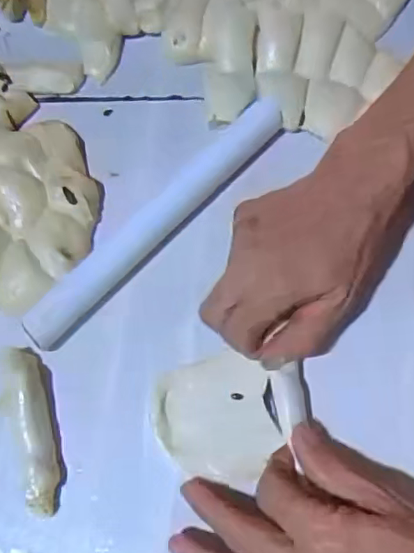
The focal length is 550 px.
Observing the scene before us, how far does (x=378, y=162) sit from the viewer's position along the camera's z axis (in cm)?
31.8

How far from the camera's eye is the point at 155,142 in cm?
42.5

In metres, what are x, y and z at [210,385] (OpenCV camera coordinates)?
(0.002, 0.071, 0.351)

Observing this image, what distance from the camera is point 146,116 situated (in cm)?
43.5

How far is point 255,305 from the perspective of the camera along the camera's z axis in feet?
1.04

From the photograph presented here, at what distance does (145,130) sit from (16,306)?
166mm

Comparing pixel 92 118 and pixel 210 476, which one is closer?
pixel 210 476

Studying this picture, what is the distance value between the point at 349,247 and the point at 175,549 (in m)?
0.20

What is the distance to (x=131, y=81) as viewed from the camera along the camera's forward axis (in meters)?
0.44

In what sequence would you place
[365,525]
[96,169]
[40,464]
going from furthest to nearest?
[96,169]
[40,464]
[365,525]

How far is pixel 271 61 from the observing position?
42.3 centimetres

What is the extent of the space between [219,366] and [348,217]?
122 mm

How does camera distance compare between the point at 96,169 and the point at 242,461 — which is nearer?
the point at 242,461

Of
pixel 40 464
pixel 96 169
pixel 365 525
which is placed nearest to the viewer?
pixel 365 525

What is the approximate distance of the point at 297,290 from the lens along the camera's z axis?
305 mm

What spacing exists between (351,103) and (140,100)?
0.516 feet

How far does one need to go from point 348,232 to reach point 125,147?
19.5 cm

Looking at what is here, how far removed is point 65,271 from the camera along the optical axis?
1.221 feet

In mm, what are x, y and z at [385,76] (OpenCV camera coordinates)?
(131, -146, 425)

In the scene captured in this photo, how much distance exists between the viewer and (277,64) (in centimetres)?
42.2

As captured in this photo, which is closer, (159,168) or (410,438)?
(410,438)

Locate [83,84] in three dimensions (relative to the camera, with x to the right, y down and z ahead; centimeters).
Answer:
(-9.6, -14.8, 44.3)

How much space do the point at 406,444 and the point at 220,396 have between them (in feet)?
0.41
